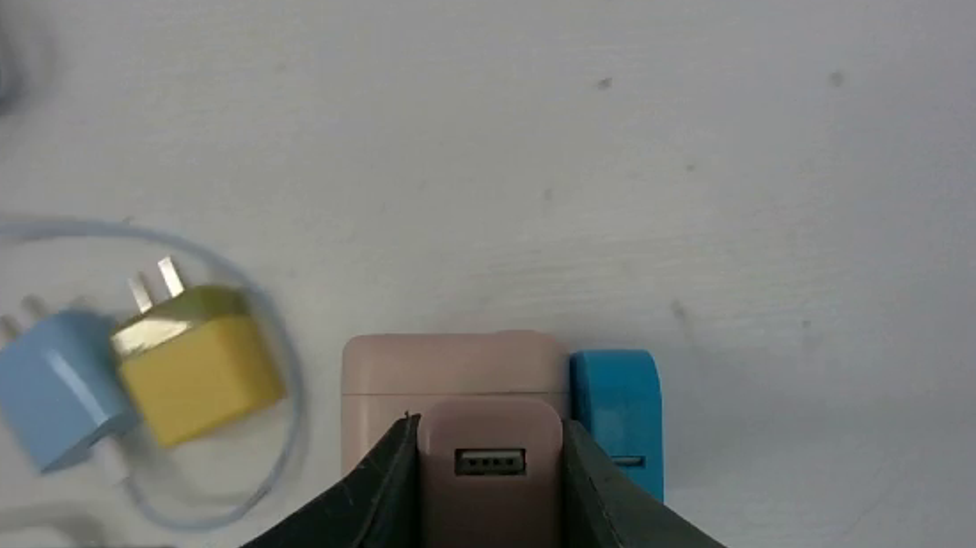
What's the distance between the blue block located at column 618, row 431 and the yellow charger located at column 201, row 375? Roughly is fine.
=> 141 millimetres.
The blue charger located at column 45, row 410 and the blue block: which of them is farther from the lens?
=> The blue charger.
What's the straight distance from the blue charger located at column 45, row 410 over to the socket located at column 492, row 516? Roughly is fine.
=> 193 millimetres.
